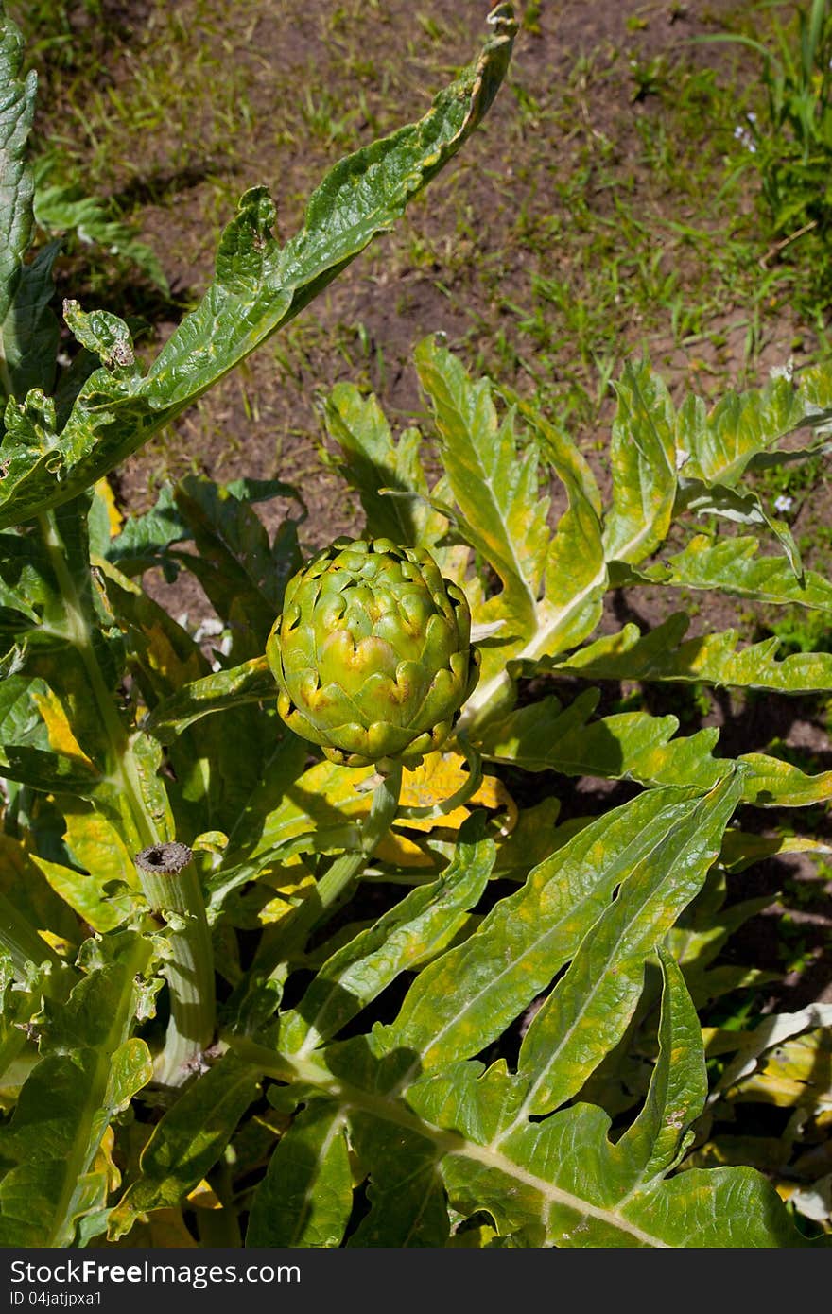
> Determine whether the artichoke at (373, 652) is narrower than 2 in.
No.
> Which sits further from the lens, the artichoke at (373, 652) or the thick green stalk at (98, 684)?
thick green stalk
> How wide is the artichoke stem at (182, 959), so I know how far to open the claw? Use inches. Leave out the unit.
0.8
